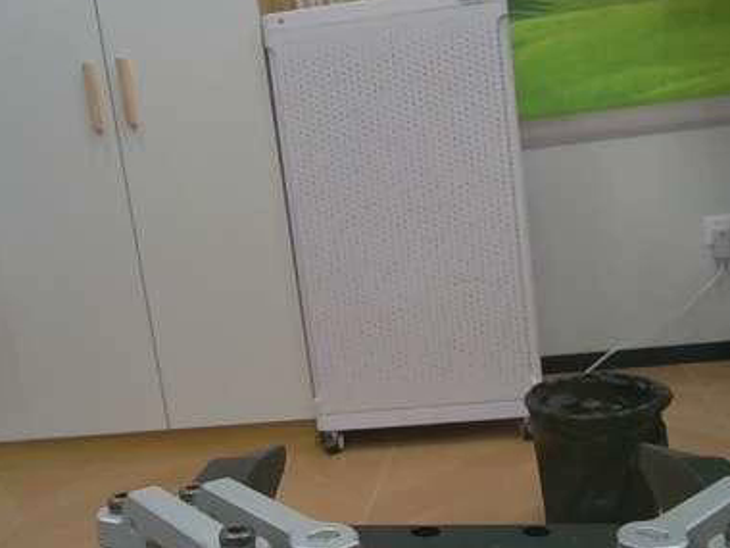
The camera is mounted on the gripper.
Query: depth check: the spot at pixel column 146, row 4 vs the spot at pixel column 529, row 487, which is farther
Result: The spot at pixel column 146, row 4
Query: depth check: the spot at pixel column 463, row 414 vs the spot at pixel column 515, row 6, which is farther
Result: The spot at pixel column 515, row 6
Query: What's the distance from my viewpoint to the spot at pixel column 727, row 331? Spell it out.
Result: Two hundred thirteen centimetres
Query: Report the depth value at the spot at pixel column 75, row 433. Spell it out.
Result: Two hundred two centimetres
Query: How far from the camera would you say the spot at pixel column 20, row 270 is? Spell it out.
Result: One hundred ninety-seven centimetres
